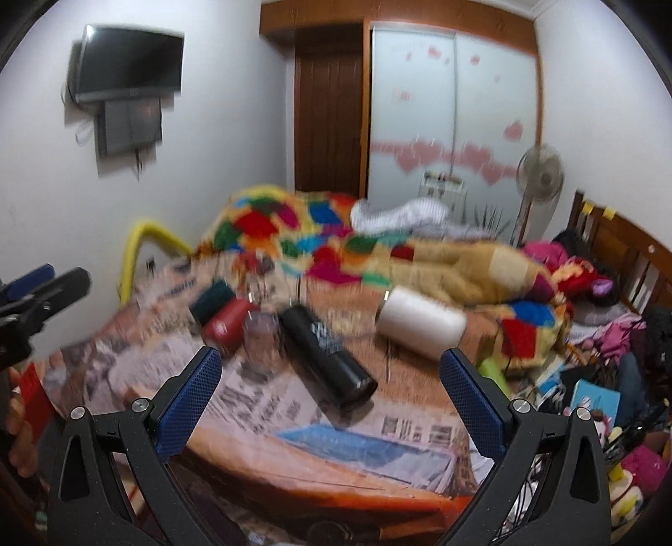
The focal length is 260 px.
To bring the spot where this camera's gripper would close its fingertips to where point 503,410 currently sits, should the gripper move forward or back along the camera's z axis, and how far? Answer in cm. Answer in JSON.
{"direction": "back", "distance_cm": 6.4}

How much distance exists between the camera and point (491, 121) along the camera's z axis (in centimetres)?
154.3

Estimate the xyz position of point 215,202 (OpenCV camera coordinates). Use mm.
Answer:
(-889, -598, 1866)

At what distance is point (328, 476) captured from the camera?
0.247m

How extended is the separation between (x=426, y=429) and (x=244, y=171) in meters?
2.372

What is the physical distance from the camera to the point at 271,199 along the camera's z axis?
1.068m

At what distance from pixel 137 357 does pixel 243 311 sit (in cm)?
27.6

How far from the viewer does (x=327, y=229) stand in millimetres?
1060

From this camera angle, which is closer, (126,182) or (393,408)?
(393,408)

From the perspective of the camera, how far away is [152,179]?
47.66 inches

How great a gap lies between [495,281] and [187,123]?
6.259ft

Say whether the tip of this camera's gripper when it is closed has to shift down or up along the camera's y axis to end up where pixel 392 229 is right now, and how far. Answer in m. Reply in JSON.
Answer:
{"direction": "up", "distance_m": 0.228}

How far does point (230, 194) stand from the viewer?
203.7 centimetres

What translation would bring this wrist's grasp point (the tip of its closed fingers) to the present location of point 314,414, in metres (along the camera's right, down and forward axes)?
(-0.020, 0.152, 0.196)

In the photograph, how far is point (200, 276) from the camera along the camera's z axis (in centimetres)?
81.0

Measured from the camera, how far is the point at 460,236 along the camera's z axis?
0.812m

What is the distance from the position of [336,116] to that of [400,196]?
1.250 meters

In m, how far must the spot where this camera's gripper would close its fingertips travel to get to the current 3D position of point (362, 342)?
0.324

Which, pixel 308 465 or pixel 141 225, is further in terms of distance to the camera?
pixel 141 225

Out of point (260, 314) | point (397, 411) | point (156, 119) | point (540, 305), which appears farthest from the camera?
point (156, 119)

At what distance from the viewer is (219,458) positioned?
260 mm

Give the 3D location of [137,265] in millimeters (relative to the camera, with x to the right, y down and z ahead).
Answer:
(-1116, -75, 1231)

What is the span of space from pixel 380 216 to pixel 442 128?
1.333 meters

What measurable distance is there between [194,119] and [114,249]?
3.383 ft

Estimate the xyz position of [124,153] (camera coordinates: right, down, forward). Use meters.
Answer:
(-1.096, -0.670, 0.951)

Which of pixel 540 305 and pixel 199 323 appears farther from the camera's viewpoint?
pixel 540 305

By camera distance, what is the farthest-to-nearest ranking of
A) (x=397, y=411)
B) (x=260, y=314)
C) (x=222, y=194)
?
(x=222, y=194), (x=260, y=314), (x=397, y=411)
